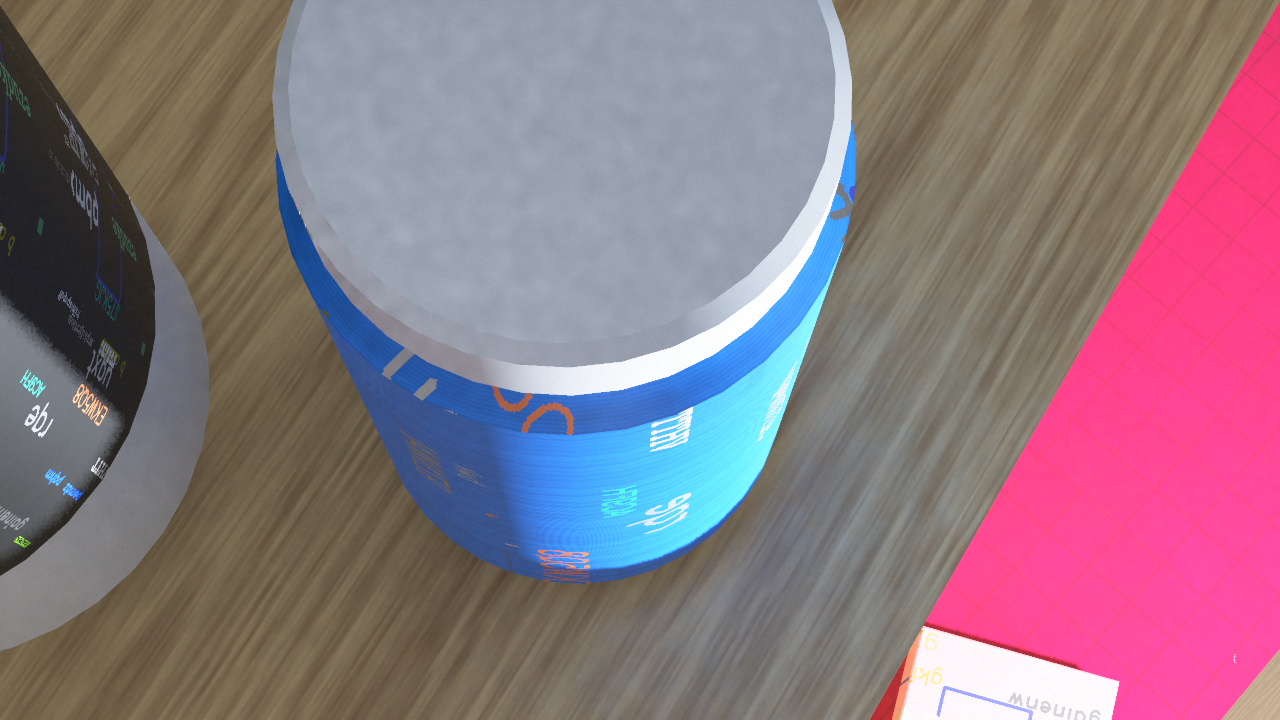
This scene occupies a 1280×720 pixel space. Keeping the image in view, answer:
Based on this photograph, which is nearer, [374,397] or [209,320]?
[374,397]

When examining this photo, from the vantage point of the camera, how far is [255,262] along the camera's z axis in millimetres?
327

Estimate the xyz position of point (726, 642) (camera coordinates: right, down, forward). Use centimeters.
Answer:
(1.4, 4.6, 31.0)

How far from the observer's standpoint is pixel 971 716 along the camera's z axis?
82.7 centimetres

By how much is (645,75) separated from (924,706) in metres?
0.665

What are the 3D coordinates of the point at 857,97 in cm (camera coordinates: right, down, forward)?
(3.9, -4.7, 33.7)

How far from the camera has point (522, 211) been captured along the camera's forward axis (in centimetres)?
19.5

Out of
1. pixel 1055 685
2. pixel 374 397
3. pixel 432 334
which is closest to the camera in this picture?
pixel 432 334

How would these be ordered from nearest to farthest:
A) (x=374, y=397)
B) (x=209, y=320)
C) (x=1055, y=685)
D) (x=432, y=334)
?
(x=432, y=334), (x=374, y=397), (x=209, y=320), (x=1055, y=685)

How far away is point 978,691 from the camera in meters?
0.830

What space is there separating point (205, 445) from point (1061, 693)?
1.929 feet

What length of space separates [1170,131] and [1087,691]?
0.538 m

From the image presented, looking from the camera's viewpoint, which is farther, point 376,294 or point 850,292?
point 850,292

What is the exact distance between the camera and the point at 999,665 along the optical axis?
32.80 inches

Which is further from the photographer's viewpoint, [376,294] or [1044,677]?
[1044,677]

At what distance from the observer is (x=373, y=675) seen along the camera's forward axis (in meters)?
0.308

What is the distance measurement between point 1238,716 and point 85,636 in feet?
4.744

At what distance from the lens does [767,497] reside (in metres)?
0.317

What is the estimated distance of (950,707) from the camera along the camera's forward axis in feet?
2.716

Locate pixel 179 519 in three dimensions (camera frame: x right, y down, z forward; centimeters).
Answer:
(-7.6, 2.6, 31.4)

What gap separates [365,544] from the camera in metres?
0.314

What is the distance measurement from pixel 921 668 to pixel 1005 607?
0.062 meters

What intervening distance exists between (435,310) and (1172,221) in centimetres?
78.5
